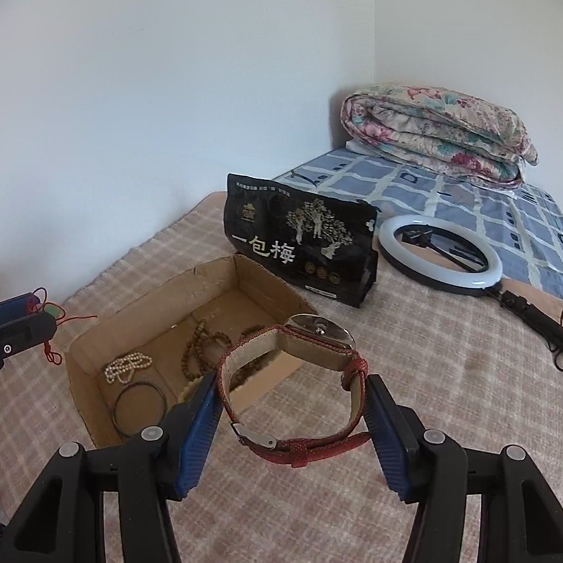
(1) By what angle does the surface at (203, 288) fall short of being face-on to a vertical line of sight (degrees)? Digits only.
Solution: 79
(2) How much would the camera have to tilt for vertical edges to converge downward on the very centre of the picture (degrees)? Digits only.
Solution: 50
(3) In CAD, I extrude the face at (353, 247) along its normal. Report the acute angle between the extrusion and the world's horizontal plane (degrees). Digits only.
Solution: 19
